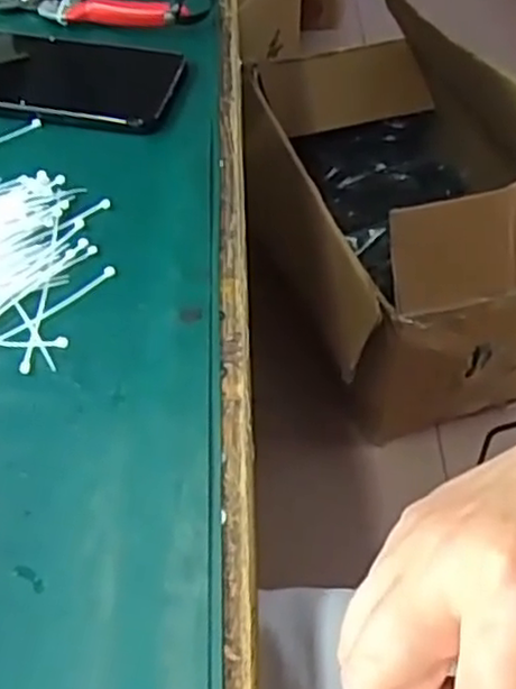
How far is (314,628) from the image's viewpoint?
1.467 ft

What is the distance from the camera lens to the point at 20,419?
348mm

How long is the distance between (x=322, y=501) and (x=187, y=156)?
78.3cm

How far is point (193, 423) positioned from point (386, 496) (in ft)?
2.827

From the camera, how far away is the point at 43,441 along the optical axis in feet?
1.118

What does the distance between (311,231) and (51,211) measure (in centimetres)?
77.2

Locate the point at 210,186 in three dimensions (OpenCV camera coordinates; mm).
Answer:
(-27, -89, 427)

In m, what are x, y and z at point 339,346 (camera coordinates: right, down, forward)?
(0.112, 0.001, 1.060)

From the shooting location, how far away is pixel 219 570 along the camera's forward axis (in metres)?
0.305

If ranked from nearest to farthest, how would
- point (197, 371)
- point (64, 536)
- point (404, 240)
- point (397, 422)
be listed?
point (64, 536)
point (197, 371)
point (404, 240)
point (397, 422)

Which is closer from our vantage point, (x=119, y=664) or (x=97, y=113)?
(x=119, y=664)

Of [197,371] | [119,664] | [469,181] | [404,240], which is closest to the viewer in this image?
[119,664]

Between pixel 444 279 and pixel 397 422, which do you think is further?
pixel 397 422

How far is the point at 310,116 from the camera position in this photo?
1310 mm

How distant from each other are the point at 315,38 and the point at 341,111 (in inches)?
24.80

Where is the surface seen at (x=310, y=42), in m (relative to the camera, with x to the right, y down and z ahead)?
(0.130, -0.751, 1.851)

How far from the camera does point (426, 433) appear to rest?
3.911 ft

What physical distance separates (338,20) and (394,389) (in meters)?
1.107

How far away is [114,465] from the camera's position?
1.093 feet

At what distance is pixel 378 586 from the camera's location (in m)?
0.239

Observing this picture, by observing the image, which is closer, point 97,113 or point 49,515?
point 49,515

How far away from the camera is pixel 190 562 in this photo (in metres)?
0.305

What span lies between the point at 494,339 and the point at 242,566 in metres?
0.778
